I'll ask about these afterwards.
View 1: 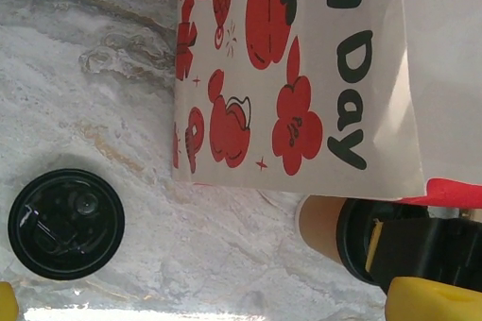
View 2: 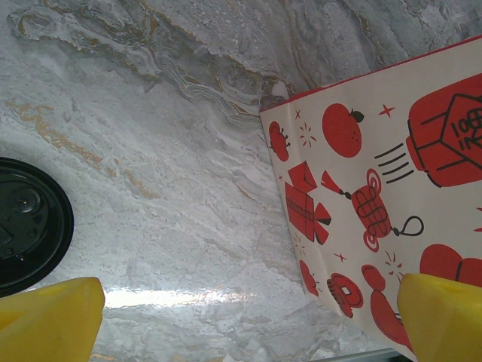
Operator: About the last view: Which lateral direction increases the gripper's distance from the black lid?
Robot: right
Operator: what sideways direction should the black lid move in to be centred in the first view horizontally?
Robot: right
